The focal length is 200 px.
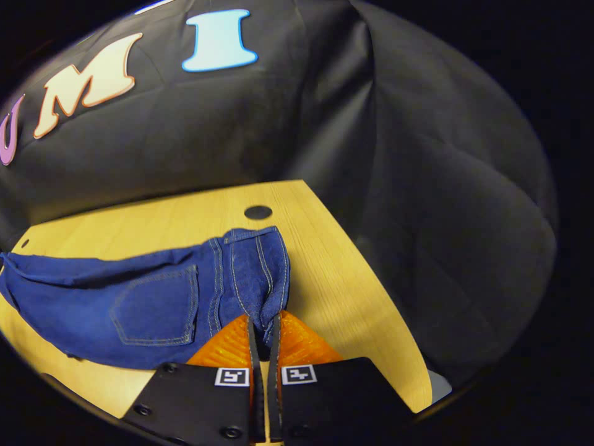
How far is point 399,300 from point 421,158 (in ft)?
1.84

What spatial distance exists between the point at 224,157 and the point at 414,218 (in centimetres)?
58.1

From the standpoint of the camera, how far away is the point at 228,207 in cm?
40.1

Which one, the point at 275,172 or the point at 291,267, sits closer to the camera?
the point at 291,267

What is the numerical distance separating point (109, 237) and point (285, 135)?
50.7 cm

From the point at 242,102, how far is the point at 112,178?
395mm

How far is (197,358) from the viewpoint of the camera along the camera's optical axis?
0.219 feet

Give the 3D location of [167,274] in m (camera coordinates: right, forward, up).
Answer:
(-0.163, 0.207, -0.076)

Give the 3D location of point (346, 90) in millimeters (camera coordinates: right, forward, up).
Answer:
(160, 433, 422)

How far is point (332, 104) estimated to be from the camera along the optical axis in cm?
44.9

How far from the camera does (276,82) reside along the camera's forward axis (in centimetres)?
35.4

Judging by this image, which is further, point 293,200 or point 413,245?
point 413,245

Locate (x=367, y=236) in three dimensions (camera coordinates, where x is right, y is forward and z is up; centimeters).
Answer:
(28.0, 74.4, -5.7)

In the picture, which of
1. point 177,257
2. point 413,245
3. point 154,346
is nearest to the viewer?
point 154,346

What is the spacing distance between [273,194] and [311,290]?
0.952 ft

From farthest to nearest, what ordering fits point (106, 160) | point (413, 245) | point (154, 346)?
point (413, 245), point (106, 160), point (154, 346)

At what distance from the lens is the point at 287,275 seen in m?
0.17

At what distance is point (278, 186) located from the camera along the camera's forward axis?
496mm

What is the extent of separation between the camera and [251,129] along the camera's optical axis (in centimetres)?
41.2

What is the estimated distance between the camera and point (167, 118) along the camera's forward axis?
1.026ft

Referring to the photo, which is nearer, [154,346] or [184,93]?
[154,346]

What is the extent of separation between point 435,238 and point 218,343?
61.5 centimetres

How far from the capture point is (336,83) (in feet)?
1.35
